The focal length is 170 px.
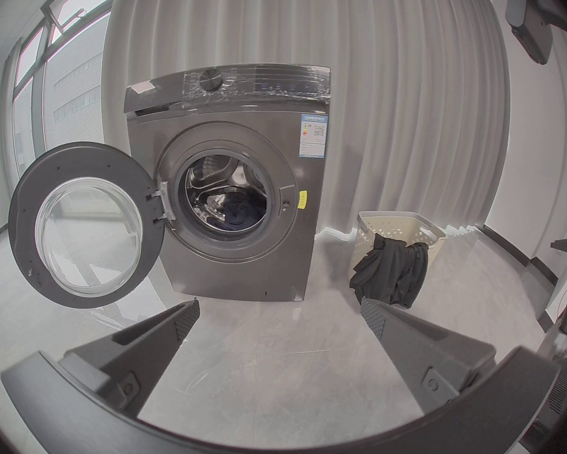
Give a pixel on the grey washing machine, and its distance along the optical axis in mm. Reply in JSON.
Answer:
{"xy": [243, 273], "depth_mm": 632}

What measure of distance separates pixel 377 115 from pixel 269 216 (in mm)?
913

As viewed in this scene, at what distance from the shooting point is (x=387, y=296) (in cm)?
59.0

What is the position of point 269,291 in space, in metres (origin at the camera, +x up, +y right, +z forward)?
(-0.261, -0.057, 0.686)

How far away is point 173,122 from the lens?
36.3 centimetres

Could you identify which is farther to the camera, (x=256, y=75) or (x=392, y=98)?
(x=392, y=98)

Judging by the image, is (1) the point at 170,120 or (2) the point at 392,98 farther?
(2) the point at 392,98

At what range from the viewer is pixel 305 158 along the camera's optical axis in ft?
1.420

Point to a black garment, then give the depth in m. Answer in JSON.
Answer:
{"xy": [392, 271], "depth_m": 0.553}

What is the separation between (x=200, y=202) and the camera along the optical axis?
80.0 centimetres

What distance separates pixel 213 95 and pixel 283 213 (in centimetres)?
37.3

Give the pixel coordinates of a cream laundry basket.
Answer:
[366,224]

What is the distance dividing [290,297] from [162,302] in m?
0.577

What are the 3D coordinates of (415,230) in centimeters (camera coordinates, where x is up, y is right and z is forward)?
(-2.6, 68.0, 77.4)

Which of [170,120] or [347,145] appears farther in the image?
[347,145]

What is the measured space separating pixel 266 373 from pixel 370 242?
0.587m

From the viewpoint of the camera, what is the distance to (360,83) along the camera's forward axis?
752 mm

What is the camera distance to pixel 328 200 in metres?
1.146

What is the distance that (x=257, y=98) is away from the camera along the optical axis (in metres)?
0.348

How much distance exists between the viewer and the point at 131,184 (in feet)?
1.176
